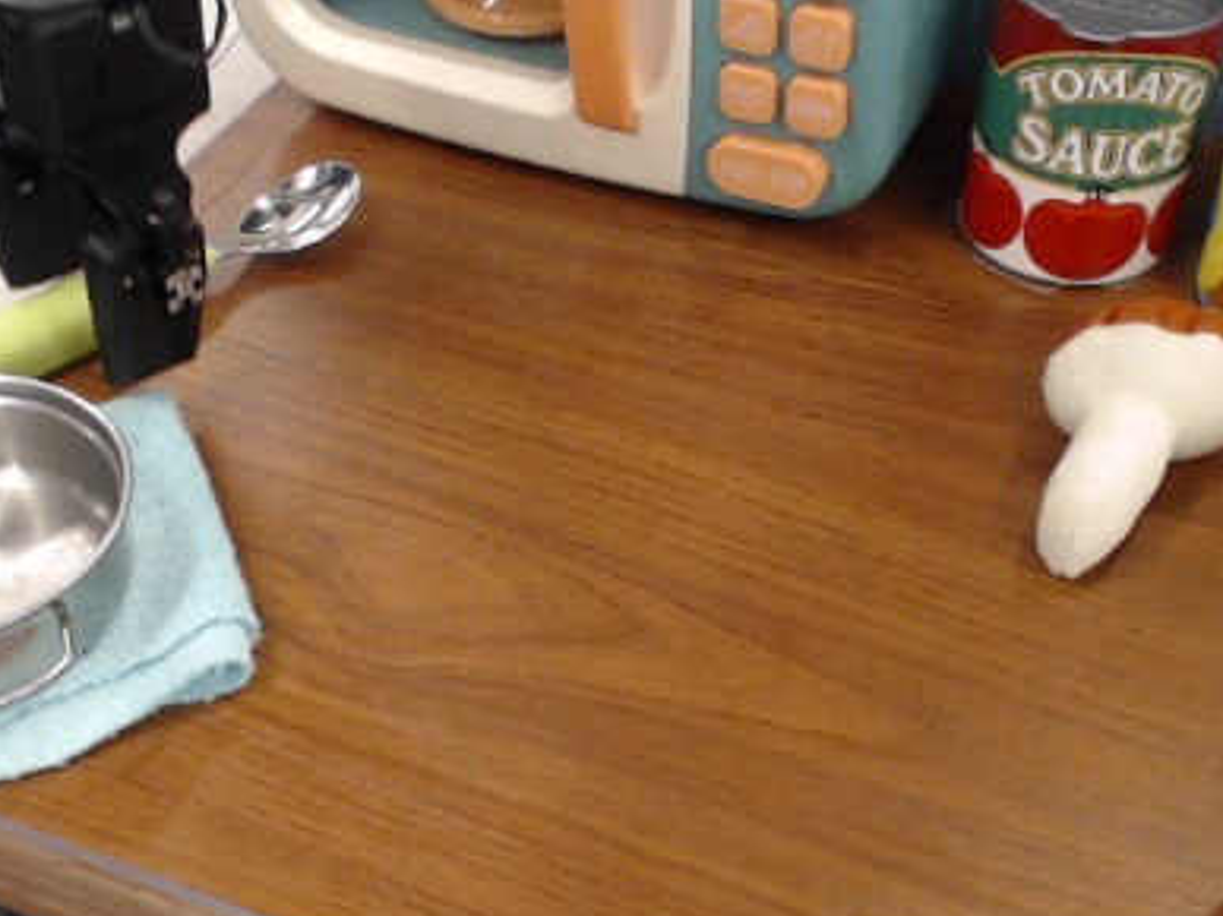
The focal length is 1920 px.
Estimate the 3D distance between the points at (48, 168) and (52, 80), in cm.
4.7
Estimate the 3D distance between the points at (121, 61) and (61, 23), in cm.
2.6
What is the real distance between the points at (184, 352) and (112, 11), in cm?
9.8
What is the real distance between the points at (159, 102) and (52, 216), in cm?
7.0
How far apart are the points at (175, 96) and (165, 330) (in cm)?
6.3
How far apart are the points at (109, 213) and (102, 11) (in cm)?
5.8
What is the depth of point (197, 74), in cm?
49.9
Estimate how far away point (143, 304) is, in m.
0.500
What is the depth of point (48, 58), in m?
0.465
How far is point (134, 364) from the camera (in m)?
0.516
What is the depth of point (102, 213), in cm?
50.2
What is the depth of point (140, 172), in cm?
48.6
